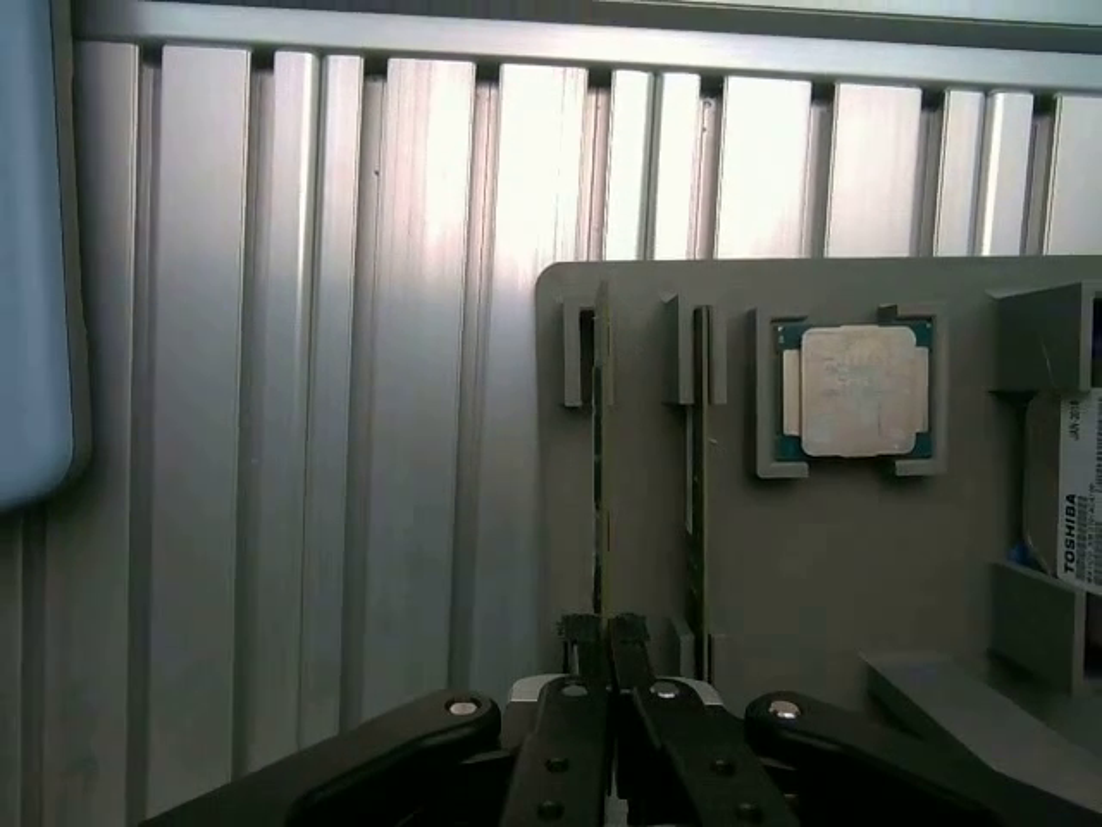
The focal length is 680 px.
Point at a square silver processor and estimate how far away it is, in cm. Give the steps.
Location: (858, 378)
Endpoints: (784, 391), (927, 391)
Apparent size = 927 - 784 = 143 px
Real size ≈ 4.8 cm
Depth = focal length * real size / apparent size = 680 * 4.8 / 143 = 22.8 cm
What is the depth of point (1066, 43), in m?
0.242
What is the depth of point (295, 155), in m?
0.240
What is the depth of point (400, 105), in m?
0.240
